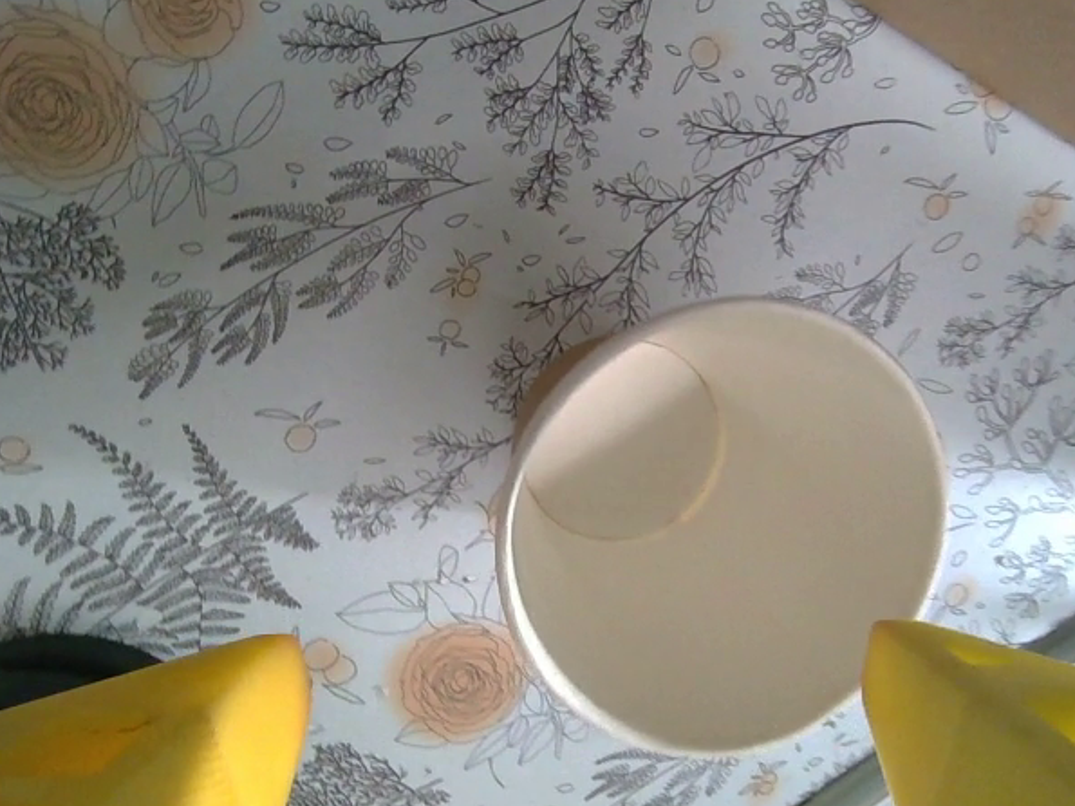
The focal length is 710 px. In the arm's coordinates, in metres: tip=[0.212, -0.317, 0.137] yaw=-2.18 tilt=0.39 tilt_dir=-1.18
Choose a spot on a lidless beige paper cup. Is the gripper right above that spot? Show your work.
Lidless beige paper cup: pixel (723, 494)
Spot straight below the gripper: (495, 469)
Error right in the image ≈ 0.066 m
Error up in the image ≈ -0.009 m
Image right, in the arm's axes = (cos(yaw), sin(yaw)) = (cos(-2.18), sin(-2.18)) = (-0.572, -0.820)
Image up, in the arm's axes = (-sin(yaw), cos(yaw)) = (0.820, -0.572)
Move = error right × image right + error up × image up = 0.066 × (-0.572, -0.820) + (-0.009) × (0.820, -0.572) = (-0.045, -0.049) m
New position = tip + move = (0.212, -0.317) + (-0.045, -0.049) = (0.167, -0.366) m
Length of the move = √((-0.045)² + (-0.049)²) = 0.067 m
Lined up (within 0.02 m)? 0.067 ≥ 0.02, so no
